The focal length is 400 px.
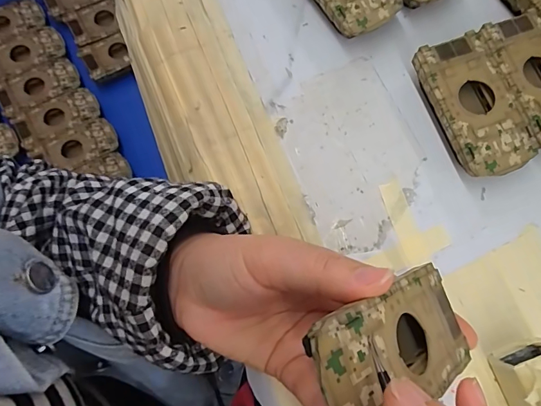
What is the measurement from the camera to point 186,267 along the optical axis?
215 millimetres

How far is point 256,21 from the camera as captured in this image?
30.2cm

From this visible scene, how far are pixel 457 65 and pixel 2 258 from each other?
0.282 metres

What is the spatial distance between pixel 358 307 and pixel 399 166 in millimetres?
145

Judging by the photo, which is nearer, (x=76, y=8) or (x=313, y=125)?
(x=313, y=125)

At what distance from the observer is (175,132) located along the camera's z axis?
28.2 centimetres

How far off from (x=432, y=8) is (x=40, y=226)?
1.027ft

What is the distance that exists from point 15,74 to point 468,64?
0.549 meters

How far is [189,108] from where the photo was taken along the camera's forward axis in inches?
11.02

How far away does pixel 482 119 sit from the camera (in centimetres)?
24.2

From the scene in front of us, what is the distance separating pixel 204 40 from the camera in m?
0.294

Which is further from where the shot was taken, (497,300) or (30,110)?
(30,110)

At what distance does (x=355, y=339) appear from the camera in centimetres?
14.1

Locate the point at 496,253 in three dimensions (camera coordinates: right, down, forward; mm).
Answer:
(148, 33, 245)

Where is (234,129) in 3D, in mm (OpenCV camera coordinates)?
(-23, -49, 273)

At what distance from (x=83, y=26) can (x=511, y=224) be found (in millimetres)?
574

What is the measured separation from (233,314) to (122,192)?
0.089m

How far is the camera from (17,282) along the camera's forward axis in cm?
21.8

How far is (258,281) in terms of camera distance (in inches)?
7.14

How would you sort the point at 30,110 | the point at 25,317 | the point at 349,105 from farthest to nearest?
1. the point at 30,110
2. the point at 349,105
3. the point at 25,317

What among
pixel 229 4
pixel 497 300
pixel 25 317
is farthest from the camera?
pixel 229 4

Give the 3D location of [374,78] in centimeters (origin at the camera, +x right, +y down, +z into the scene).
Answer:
(7.6, -9.1, 28.2)

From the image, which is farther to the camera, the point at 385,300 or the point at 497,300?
the point at 497,300
